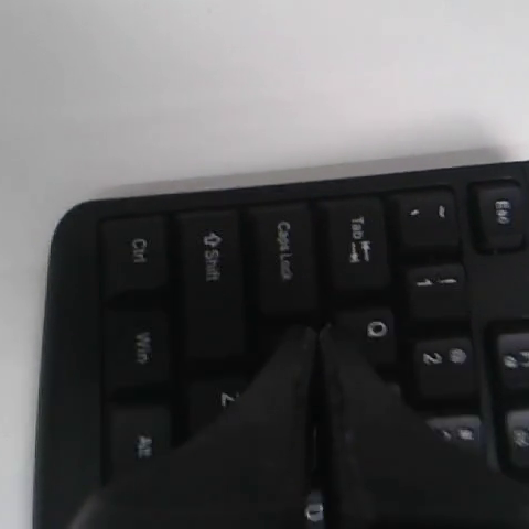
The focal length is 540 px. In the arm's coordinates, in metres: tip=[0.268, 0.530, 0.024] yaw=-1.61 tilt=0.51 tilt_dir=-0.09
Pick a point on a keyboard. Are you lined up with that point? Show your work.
Keyboard: pixel (444, 267)
Where the gripper would land: (309, 379)
Gap right in the image ≈ 0.034 m
Gap up in the image ≈ 0.030 m
Image right, in the arm's axes = (cos(yaw), sin(yaw)) = (cos(-1.61), sin(-1.61)) = (-0.039, -0.999)
Image up, in the arm's axes = (-sin(yaw), cos(yaw)) = (0.999, -0.039)
Move = gap right × image right + gap up × image up = 0.034 × (-0.039, -0.999) + 0.030 × (0.999, -0.039) = (0.029, -0.035) m
Target = tip + move = (0.268, 0.530) + (0.029, -0.035) = (0.297, 0.495) m
Length of the move = √(0.029² + (-0.035)²) = 0.045 m
Lined up (within 0.02 m)? 0.045 ≥ 0.02, so no
